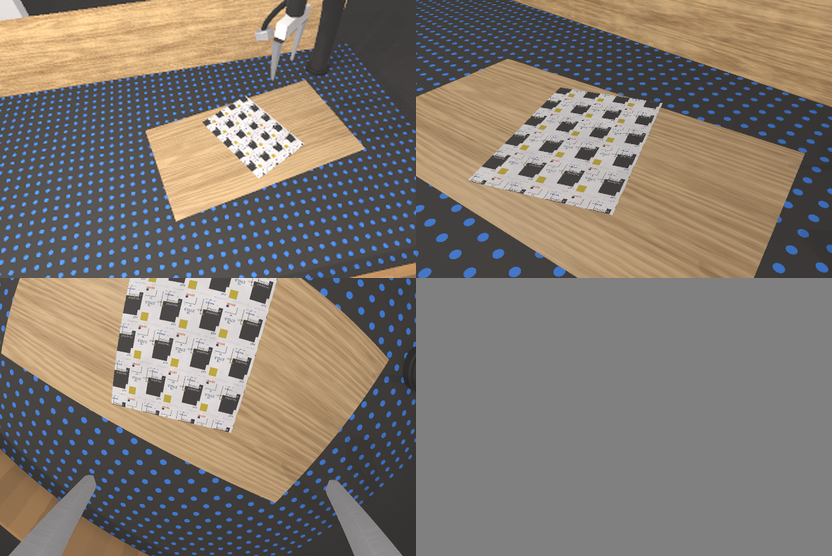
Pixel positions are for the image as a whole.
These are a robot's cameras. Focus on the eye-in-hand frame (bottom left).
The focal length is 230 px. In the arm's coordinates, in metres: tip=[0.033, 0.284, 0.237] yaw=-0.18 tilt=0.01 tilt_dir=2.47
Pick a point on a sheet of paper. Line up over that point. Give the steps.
Sheet of paper: at (190, 346)
Going straight down, the gripper lands at: (215, 359)
Error right in the image ≈ -0.038 m
Error up in the image ≈ 0.019 m
Image right, in the arm's axes = (cos(yaw), sin(yaw)) = (cos(-0.18), sin(-0.18)) = (0.984, -0.179)
Image up, in the arm's axes = (-sin(yaw), cos(yaw)) = (0.179, 0.984)
Move = error right × image right + error up × image up = -0.038 × (0.984, -0.179) + 0.019 × (0.179, 0.984) = (-0.034, 0.025) m
New position = tip + move = (0.033, 0.284) + (-0.034, 0.025) = (-0.001, 0.309) m
Length of the move = √((-0.034)² + 0.025²) = 0.042 m
Lined up before moving (within 0.02 m)? 0.042 ≥ 0.02, so no
